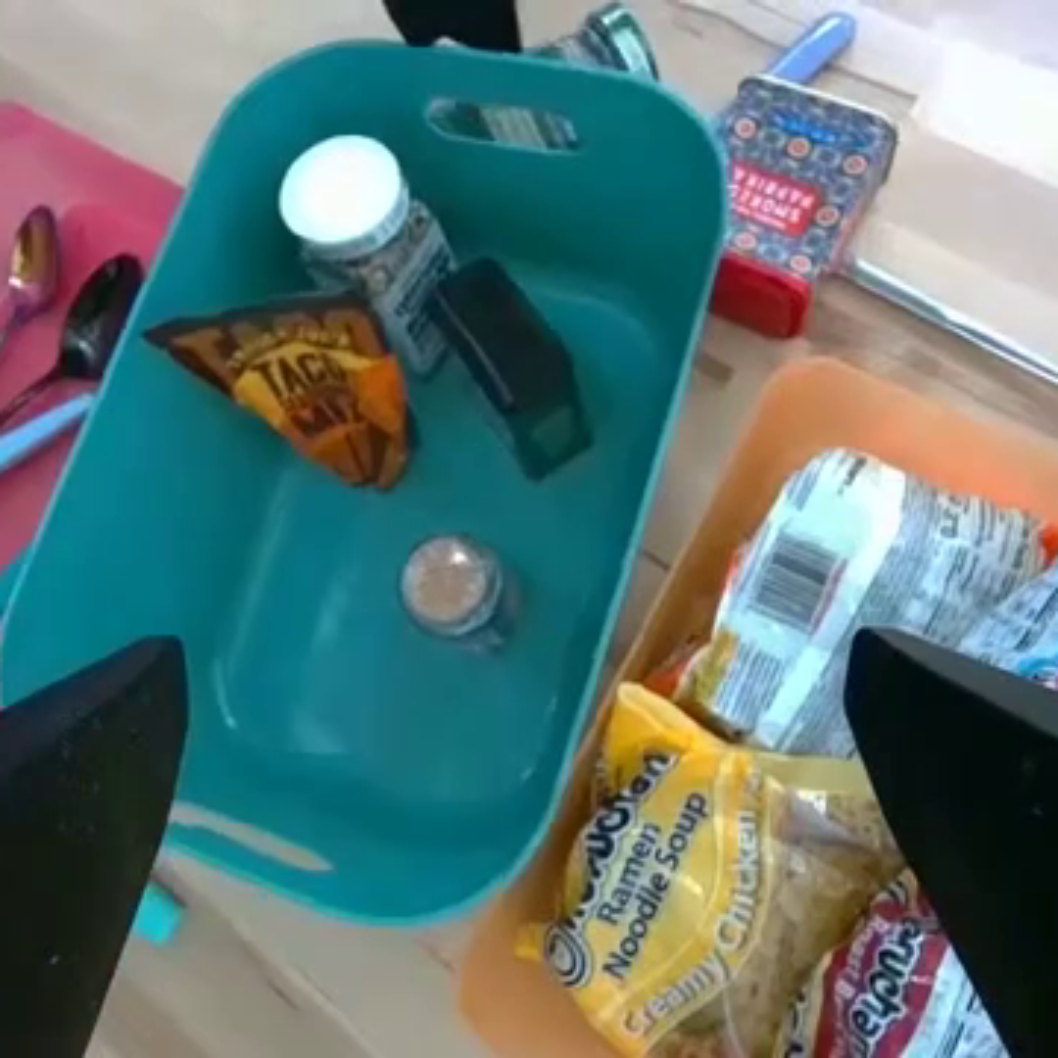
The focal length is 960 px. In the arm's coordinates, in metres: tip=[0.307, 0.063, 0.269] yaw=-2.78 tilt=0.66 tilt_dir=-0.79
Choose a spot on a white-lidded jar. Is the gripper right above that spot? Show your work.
White-lidded jar: at (348, 204)
Going straight down, the gripper lands at: (684, 731)
Gap right in the image ≈ -0.101 m
Gap up in the image ≈ 0.178 m
Image right, in the arm's axes = (cos(yaw), sin(yaw)) = (cos(-2.78), sin(-2.78)) = (-0.935, -0.354)
Image up, in the arm's axes = (-sin(yaw), cos(yaw)) = (0.354, -0.935)
Move = gap right · image right + gap up · image up = -0.101 · (-0.935, -0.354) + 0.178 · (0.354, -0.935) = (0.157, -0.131) m
Goal = tip + move = (0.307, 0.063) + (0.157, -0.131) = (0.464, -0.068) m
Distance to move = √(0.157² + (-0.131)²) = 0.204 m
Lined up (within 0.02 m)? 0.204 ≥ 0.02, so no
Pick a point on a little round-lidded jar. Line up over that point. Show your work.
Little round-lidded jar: at (454, 589)
Going straight down, the gripper lands at: (684, 731)
Gap right in the image ≈ -0.083 m
Gap up in the image ≈ 0.053 m
Image right, in the arm's axes = (cos(yaw), sin(yaw)) = (cos(-2.78), sin(-2.78)) = (-0.935, -0.354)
Image up, in the arm's axes = (-sin(yaw), cos(yaw)) = (0.354, -0.935)
Move = gap right · image right + gap up · image up = -0.083 · (-0.935, -0.354) + 0.053 · (0.354, -0.935) = (0.096, -0.020) m
Goal = tip + move = (0.307, 0.063) + (0.096, -0.020) = (0.403, 0.043) m
Distance to move = √(0.096² + (-0.020)²) = 0.098 m
Lined up already (within 0.02 m)? 0.098 ≥ 0.02, so no
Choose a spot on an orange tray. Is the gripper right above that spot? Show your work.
Orange tray: at (806, 412)
Going straight down, the gripper lands at: (684, 731)
Gap right in the image ≈ 0.048 m
Gap up in the image ≈ 0.112 m
Image right, in the arm's axes = (cos(yaw), sin(yaw)) = (cos(-2.78), sin(-2.78)) = (-0.935, -0.354)
Image up, in the arm's axes = (-sin(yaw), cos(yaw)) = (0.354, -0.935)
Move = gap right · image right + gap up · image up = 0.048 · (-0.935, -0.354) + 0.112 · (0.354, -0.935) = (-0.005, -0.122) m
Goal = tip + move = (0.307, 0.063) + (-0.005, -0.122) = (0.302, -0.059) m
Distance to move = √((-0.005)² + (-0.122)²) = 0.122 m
Lined up (within 0.02 m)? 0.122 ≥ 0.02, so no
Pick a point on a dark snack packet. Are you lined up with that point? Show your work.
Dark snack packet: at (315, 389)
Going straight down, the gripper lands at: (684, 731)
Gap right in the image ≈ -0.126 m
Gap up in the image ≈ 0.125 m
Image right, in the arm's axes = (cos(yaw), sin(yaw)) = (cos(-2.78), sin(-2.78)) = (-0.935, -0.354)
Image up, in the arm's axes = (-sin(yaw), cos(yaw)) = (0.354, -0.935)
Move = gap right · image right + gap up · image up = -0.126 · (-0.935, -0.354) + 0.125 · (0.354, -0.935) = (0.162, -0.072) m
Goal = tip + move = (0.307, 0.063) + (0.162, -0.072) = (0.469, -0.009) m
Distance to move = √(0.162² + (-0.072)²) = 0.177 m
Lined up (within 0.02 m)? 0.177 ≥ 0.02, so no
